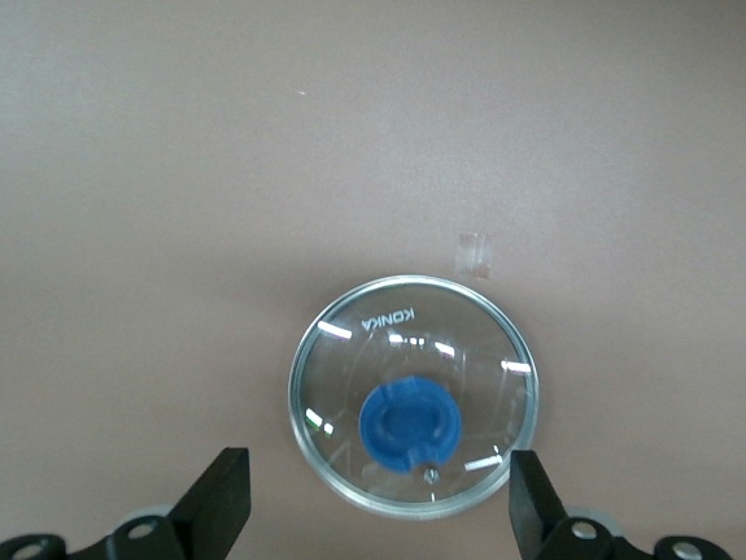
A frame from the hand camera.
Q1. would the knob be more than 10 centimeters across
(Y/N)
A1. N

